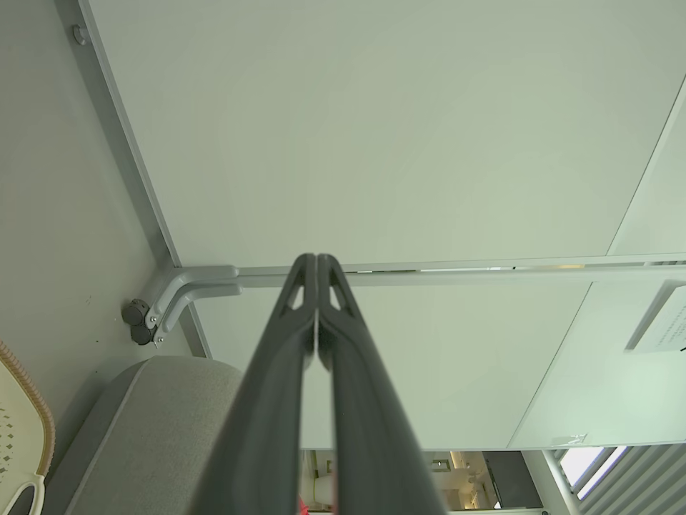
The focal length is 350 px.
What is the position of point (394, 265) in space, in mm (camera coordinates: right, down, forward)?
(137, 22, 954)

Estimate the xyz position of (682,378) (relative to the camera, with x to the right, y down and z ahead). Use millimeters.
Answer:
(1188, 422, 1301)

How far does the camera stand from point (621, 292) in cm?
103.8

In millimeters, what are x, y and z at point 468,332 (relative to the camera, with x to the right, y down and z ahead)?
(381, 227, 1117)

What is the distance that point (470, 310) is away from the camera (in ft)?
3.47

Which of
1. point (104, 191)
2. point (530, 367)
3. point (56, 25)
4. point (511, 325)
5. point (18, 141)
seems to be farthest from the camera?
point (530, 367)

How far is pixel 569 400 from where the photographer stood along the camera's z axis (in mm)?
1366

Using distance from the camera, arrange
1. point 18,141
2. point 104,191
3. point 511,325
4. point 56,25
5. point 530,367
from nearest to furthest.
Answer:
point 18,141 → point 56,25 → point 104,191 → point 511,325 → point 530,367

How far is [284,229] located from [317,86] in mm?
346

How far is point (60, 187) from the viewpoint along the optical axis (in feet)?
1.94

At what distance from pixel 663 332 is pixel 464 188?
0.88 m

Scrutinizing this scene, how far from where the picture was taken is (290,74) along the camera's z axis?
25.62 inches

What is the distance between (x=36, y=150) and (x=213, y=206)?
1.184 feet

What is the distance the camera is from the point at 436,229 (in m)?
0.89

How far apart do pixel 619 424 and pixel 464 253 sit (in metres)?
1.17

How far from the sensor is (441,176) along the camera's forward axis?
798 millimetres

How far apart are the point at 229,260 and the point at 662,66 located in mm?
1002

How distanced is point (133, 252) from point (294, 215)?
413 mm

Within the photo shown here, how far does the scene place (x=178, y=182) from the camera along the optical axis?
77.8 cm

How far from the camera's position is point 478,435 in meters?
1.50

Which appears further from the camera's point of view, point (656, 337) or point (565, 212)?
point (656, 337)

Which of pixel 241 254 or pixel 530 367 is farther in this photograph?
pixel 530 367

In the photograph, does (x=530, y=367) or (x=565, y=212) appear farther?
(x=530, y=367)
